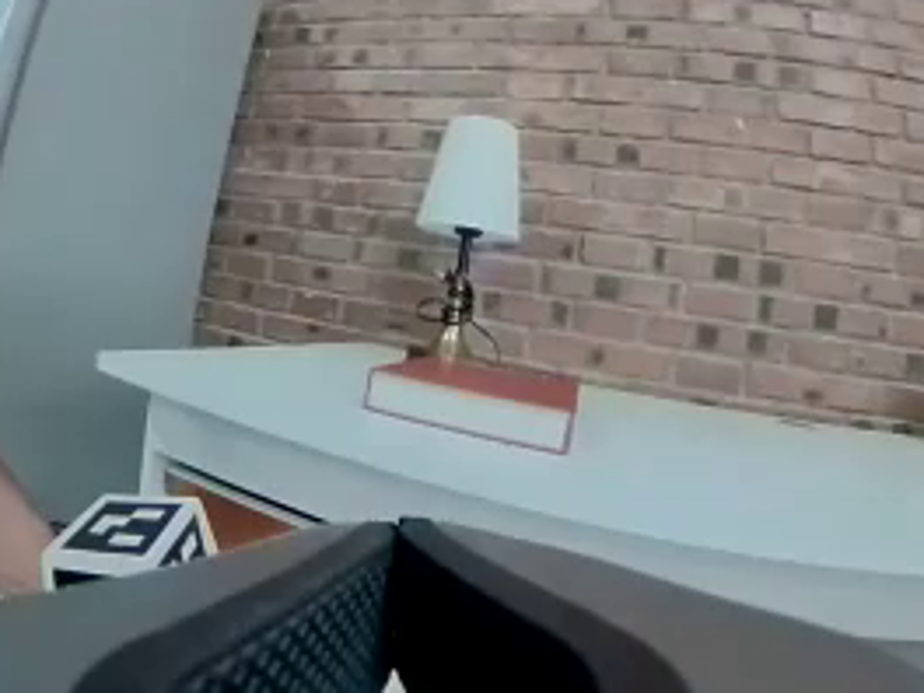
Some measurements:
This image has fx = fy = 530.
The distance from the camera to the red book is 407 mm.
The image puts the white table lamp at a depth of 767 mm.
